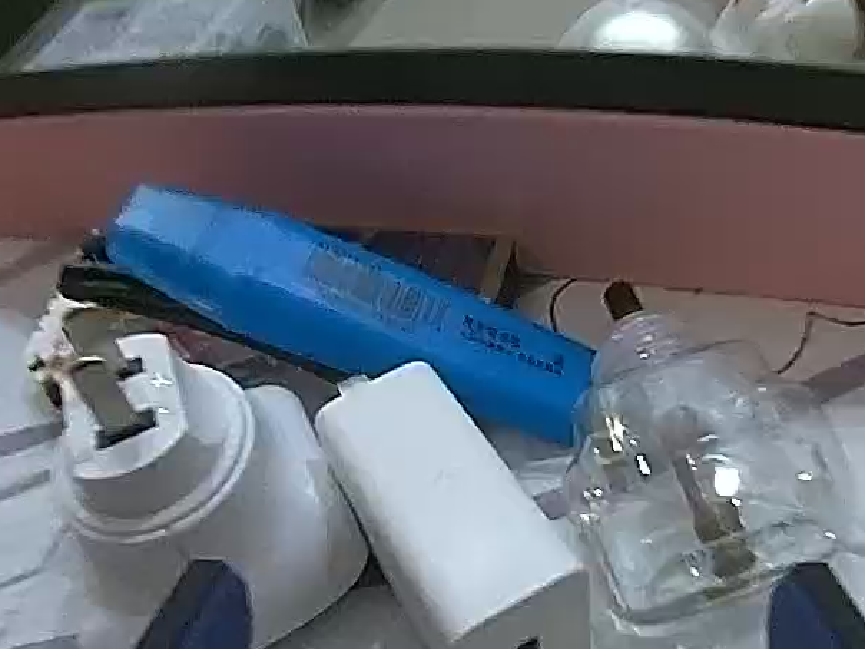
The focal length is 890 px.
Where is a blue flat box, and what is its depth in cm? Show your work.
Pixel: (350, 301)
Opposite edges: (111, 225), (585, 388)
Size in pixels = sqrt((585 - 111)^2 + (388 - 225)^2) = 501 px
Physical size: about 9.9 cm
Depth = focal length * physical size / size in pixels = 890 * 9.9 / 501 = 17.6 cm
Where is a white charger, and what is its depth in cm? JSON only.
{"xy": [464, 532], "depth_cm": 12.5}
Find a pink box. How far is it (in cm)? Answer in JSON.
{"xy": [464, 191], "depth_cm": 19.0}
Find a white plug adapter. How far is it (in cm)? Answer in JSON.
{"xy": [192, 474], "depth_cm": 12.9}
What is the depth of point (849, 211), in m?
0.168
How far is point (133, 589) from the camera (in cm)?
13.2
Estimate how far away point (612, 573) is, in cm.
15.2
